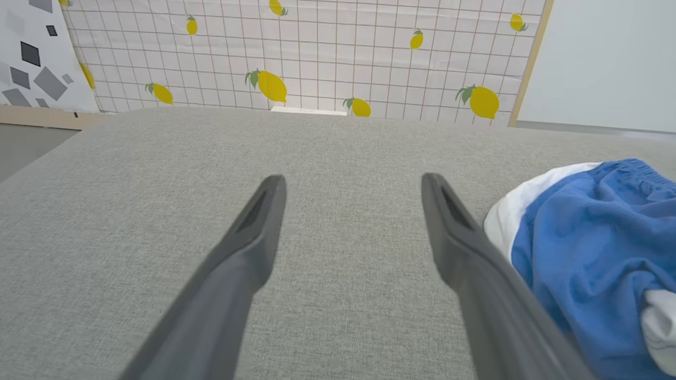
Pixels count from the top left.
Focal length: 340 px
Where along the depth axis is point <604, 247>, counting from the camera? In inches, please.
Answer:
Approximately 7.4 in
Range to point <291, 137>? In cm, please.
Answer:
Approximately 38.1 cm
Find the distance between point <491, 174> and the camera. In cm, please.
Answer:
Approximately 32.9 cm
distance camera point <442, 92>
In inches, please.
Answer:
Approximately 35.3 in
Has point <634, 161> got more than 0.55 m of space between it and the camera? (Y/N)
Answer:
N
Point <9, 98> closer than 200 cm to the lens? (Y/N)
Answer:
Y
